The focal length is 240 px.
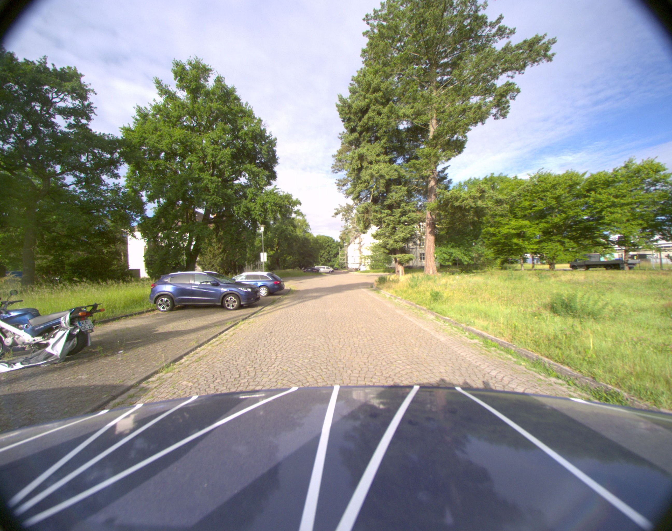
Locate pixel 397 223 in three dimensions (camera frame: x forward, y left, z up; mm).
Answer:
(20648, -5230, 3882)

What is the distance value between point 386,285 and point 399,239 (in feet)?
18.3

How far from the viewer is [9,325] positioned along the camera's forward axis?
4202 mm

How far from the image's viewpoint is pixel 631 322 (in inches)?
210

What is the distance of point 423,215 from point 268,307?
19.3 meters

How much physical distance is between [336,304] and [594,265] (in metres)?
41.8

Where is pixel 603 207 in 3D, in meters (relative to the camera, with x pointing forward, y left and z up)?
(20.23, -22.83, 5.18)

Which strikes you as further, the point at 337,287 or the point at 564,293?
the point at 337,287

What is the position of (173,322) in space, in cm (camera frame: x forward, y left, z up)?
(814, 565, -187)

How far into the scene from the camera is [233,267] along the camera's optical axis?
48205 millimetres

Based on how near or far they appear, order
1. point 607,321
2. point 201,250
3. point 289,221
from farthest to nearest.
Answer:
point 289,221 → point 201,250 → point 607,321

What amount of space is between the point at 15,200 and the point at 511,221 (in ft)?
141

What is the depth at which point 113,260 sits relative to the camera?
81.4 feet

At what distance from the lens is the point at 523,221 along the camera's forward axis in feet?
81.0

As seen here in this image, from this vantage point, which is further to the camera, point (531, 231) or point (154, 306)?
point (531, 231)

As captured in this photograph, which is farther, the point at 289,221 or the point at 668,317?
the point at 289,221

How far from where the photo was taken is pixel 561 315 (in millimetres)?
5508

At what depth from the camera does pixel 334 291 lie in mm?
16076

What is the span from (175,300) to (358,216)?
17738 mm

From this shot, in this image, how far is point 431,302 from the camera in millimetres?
8341

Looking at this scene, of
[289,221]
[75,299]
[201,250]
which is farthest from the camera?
[289,221]

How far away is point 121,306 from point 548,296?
51.4 feet

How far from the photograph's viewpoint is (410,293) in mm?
11692
